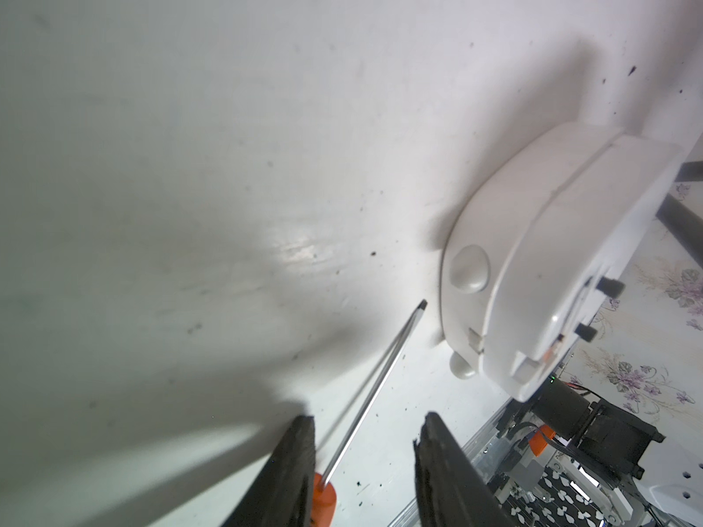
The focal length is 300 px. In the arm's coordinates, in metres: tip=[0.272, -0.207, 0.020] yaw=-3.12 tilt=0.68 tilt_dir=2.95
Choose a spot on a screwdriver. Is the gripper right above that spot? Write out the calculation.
Screwdriver: pixel (324, 502)
Going straight down, the gripper lands at: (343, 393)
Error right in the image: about -0.018 m
Error up in the image: about -0.030 m
Image right, in the arm's axes = (cos(yaw), sin(yaw)) = (cos(-3.12), sin(-3.12)) = (-1.000, -0.022)
Image up, in the arm's axes = (-sin(yaw), cos(yaw)) = (0.022, -1.000)
Move = error right * image right + error up * image up = -0.018 * (-1.000, -0.022) + (-0.030) * (0.022, -1.000) = (0.017, 0.030) m
Target = tip + move = (0.272, -0.207) + (0.017, 0.030) = (0.289, -0.177) m
Length of the move = sqrt(0.017^2 + 0.030^2) = 0.034 m
Lined up (within 0.02 m)? 0.034 >= 0.02, so no
